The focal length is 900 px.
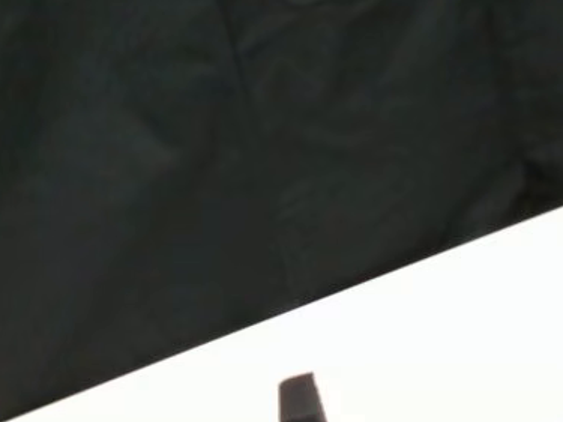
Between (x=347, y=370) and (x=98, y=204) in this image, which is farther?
(x=98, y=204)

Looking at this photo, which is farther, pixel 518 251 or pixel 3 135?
pixel 518 251

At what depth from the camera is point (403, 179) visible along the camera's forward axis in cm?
57.7

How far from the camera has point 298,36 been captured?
520mm

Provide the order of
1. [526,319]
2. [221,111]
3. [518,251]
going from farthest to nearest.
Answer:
[518,251], [221,111], [526,319]

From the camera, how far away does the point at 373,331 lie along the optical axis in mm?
521

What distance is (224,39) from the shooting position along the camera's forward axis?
0.507 metres

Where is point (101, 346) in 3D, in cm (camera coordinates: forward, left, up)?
(55.5, 11.0, -8.3)

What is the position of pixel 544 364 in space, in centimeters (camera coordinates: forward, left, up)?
(43.1, -12.4, -7.2)

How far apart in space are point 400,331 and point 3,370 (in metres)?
0.236

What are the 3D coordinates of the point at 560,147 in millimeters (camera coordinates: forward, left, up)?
(602, -186, 42)

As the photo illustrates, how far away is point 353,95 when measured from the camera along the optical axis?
0.545 m

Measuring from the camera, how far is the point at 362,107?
549 mm

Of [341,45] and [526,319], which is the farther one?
[341,45]

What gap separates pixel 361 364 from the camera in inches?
19.25

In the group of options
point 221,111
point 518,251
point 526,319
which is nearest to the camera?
point 526,319

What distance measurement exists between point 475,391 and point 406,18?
232mm

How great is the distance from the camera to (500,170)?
607 millimetres

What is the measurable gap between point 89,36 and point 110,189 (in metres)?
0.089

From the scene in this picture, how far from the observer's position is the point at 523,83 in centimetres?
58.9

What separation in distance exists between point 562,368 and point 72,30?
0.304 m

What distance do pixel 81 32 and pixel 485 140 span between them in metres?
0.269

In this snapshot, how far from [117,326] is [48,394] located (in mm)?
60
